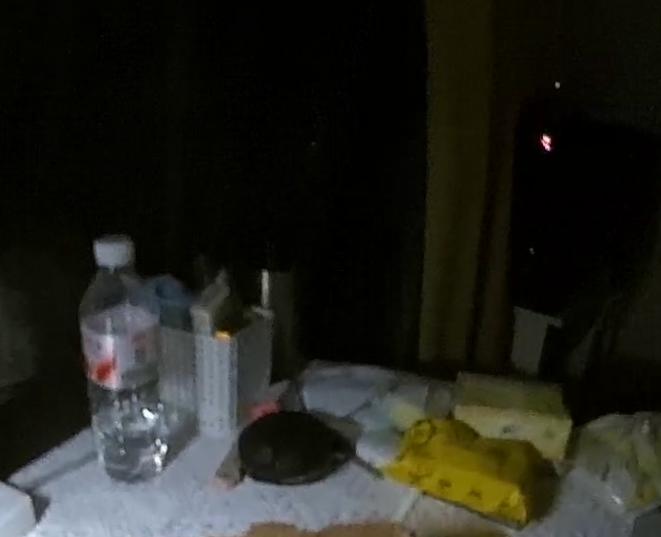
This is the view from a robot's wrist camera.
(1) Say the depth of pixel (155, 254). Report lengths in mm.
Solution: Depth: 697 millimetres.
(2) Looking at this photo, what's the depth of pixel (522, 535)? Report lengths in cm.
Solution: It's roughly 47.2 centimetres from the lens.
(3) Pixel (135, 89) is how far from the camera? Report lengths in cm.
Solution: Somewhere near 62.9 centimetres.
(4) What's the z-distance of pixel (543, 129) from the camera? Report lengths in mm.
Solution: Its depth is about 1924 millimetres.
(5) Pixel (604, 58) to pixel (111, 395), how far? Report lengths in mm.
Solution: Just about 2055 millimetres.
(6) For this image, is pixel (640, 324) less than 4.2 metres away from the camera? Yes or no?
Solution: yes
